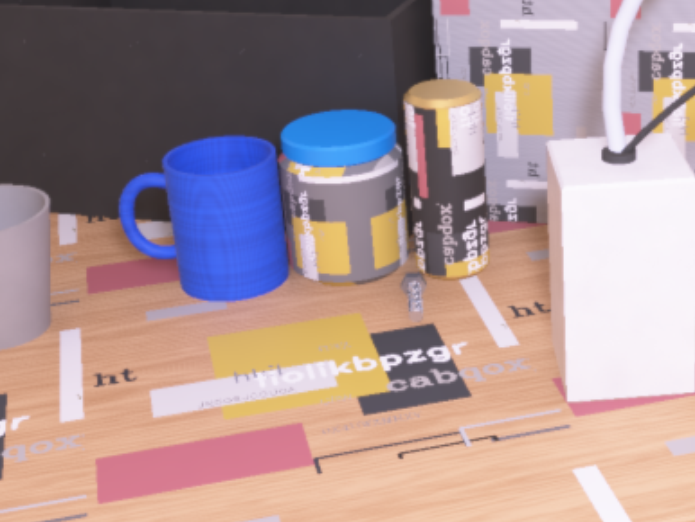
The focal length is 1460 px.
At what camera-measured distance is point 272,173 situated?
1.018 meters

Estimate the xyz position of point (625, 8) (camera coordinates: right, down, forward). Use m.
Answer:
(0.165, -0.151, 0.861)

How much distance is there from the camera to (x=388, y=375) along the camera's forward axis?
91.5 centimetres

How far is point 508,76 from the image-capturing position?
1065mm

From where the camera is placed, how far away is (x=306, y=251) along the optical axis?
103.0 cm

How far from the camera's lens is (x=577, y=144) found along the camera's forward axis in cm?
86.4

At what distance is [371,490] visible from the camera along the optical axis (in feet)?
2.627

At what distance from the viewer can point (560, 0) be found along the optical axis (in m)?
1.028

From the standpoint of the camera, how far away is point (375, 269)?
1030 mm

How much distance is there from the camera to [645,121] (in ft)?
3.432
